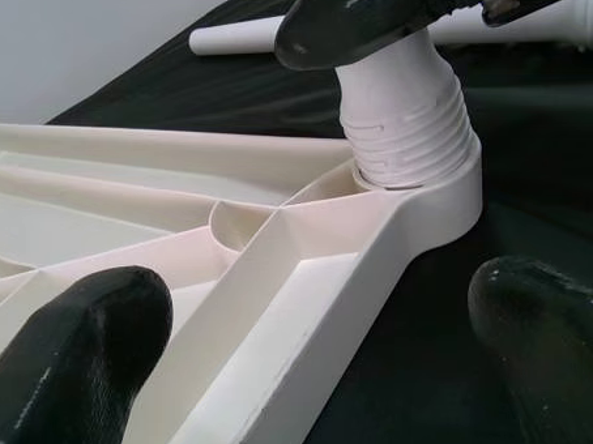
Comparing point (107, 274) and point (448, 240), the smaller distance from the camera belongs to point (107, 274).
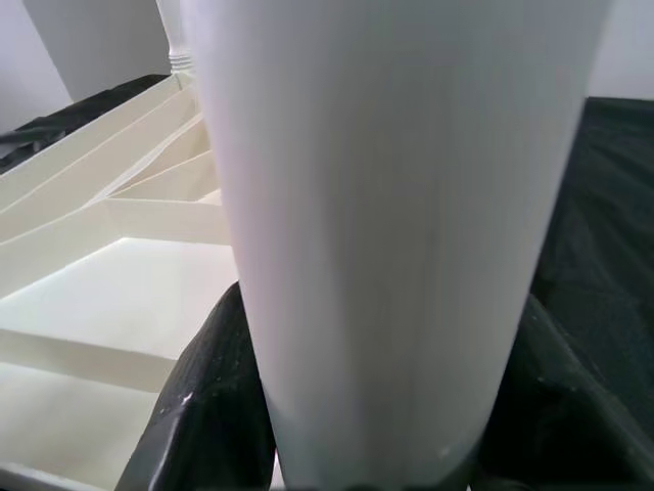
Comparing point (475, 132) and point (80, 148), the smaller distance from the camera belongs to point (475, 132).
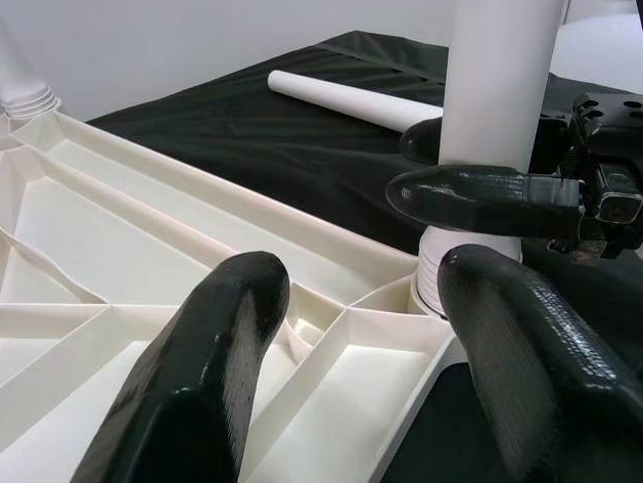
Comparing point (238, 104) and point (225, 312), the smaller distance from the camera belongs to point (225, 312).
